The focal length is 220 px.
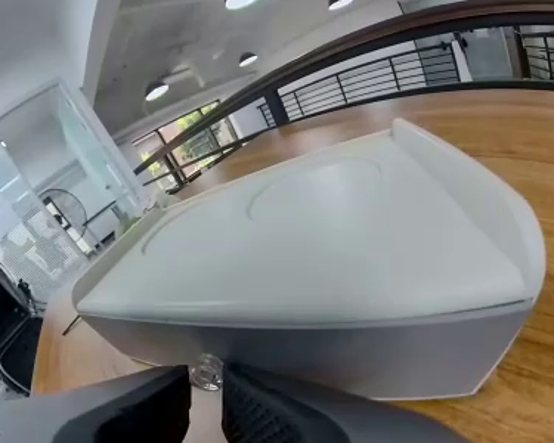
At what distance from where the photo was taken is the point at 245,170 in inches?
22.74

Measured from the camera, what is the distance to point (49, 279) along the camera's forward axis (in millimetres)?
1682

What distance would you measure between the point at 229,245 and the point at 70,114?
3425 mm

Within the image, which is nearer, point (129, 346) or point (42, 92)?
point (129, 346)

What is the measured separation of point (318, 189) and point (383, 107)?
26.44 inches

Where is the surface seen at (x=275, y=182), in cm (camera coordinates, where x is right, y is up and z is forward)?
(-0.1, 2.9, 16.8)

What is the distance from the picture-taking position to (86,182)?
2.738 m

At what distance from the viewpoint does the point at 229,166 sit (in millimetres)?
709

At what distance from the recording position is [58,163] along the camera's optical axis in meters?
2.333

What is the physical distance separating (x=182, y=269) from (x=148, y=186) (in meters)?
3.302

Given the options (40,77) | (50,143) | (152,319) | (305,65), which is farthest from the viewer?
(50,143)

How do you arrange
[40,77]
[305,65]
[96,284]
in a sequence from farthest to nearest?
[40,77]
[305,65]
[96,284]

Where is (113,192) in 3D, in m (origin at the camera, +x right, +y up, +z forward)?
(-2.469, 0.530, 2.843)

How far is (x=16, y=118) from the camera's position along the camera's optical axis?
144.0 cm

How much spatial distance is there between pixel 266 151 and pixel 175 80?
4990 millimetres

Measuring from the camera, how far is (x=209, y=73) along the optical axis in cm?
471.5

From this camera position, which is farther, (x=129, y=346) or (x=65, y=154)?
(x=65, y=154)

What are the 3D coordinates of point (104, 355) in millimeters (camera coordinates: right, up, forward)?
(-184, -149, 170)

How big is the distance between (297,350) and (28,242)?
309.6 cm

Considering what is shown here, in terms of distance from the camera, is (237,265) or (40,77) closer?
(237,265)

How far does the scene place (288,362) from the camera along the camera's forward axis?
0.309 ft

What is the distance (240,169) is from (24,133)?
3501 millimetres

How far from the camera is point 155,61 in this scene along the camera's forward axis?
372.2 centimetres
